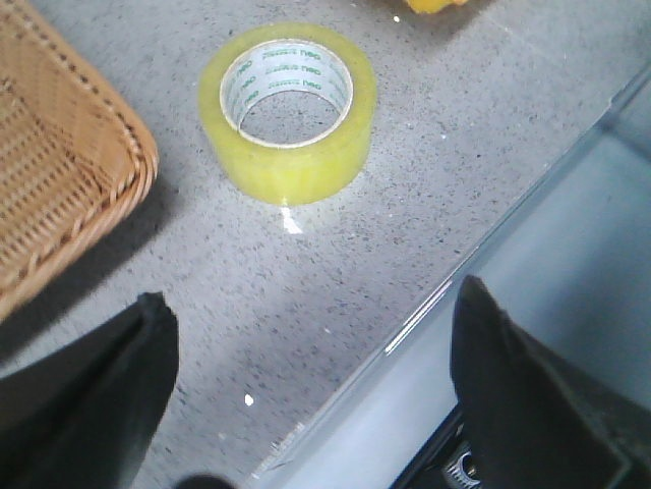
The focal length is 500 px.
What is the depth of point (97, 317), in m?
0.30
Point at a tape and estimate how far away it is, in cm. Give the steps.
Location: (275, 58)
Edges: (287, 23), (287, 205)
Apparent size = 205 − 23 = 182 px
Real size ≈ 11.9 cm
Distance from the camera = focal length × real size ÷ apparent size = 500 × 11.9 ÷ 182 = 32.7 cm
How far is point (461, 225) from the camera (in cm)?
32.0
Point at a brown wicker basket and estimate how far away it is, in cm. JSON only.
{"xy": [79, 157], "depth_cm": 32.8}
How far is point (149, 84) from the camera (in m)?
0.37
